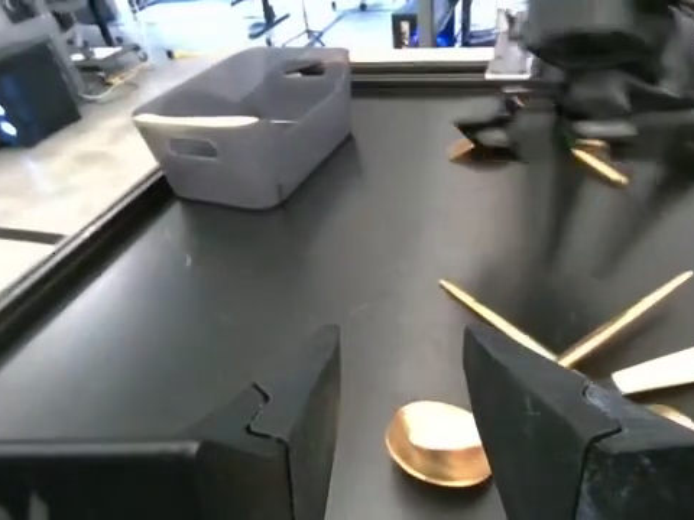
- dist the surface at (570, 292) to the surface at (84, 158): 113.4 in
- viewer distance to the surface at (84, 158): 103.2 in
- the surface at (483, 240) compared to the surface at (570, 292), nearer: the surface at (570, 292)
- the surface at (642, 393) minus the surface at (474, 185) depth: -6.7 in
